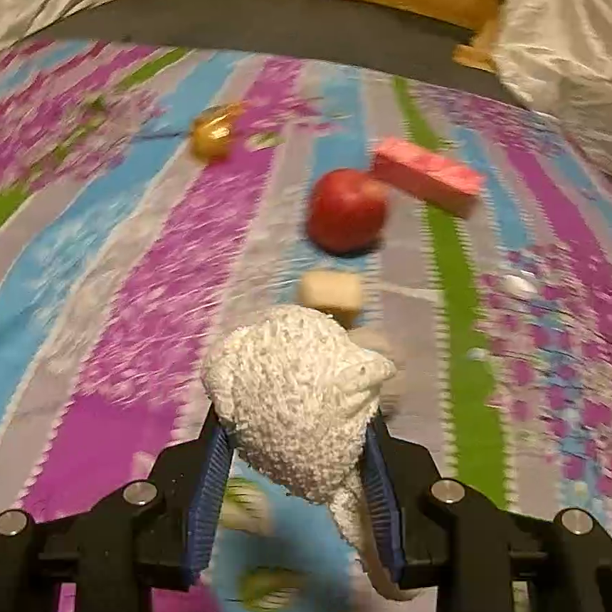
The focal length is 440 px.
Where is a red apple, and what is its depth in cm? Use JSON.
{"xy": [349, 203], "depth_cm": 37.1}
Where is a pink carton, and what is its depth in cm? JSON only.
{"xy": [432, 177], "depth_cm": 47.0}
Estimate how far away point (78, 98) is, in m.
0.559
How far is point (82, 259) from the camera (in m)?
0.336
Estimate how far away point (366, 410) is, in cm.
10.1
